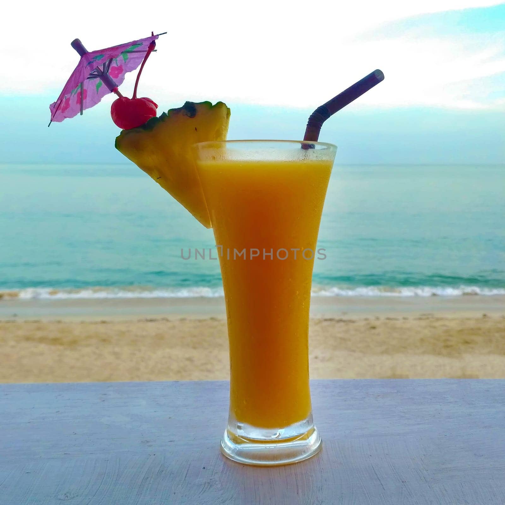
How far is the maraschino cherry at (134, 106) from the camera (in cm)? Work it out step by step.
Endpoints: (153, 40), (155, 117)
True size ≈ 4.3 cm
Size in pixels = √((155 − 153)² + (117 − 40)²) = 77 px
Focal length ≈ 560 px
Distance from the camera = focal length × true size ÷ size in pixels = 560 × 4.3 ÷ 77 = 31.3 cm
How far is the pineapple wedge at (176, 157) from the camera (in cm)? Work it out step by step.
Endpoints: (207, 101), (207, 228)
True size ≈ 7.3 cm
Size in pixels = 228 − 101 = 127 px
Distance from the camera = focal length × true size ÷ size in pixels = 560 × 7.3 ÷ 127 = 32.2 cm
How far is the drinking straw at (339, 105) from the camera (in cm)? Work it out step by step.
Endpoints: (303, 140), (379, 69)
True size ≈ 6.1 cm
Size in pixels = √((379 − 303)² + (140 − 69)²) = 104 px
Distance from the camera = focal length × true size ÷ size in pixels = 560 × 6.1 ÷ 104 = 32.8 cm
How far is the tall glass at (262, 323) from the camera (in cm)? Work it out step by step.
Endpoints: (266, 140), (266, 466)
True size ≈ 18.7 cm
Size in pixels = 466 − 140 = 326 px
Distance from the camera = focal length × true size ÷ size in pixels = 560 × 18.7 ÷ 326 = 32.1 cm
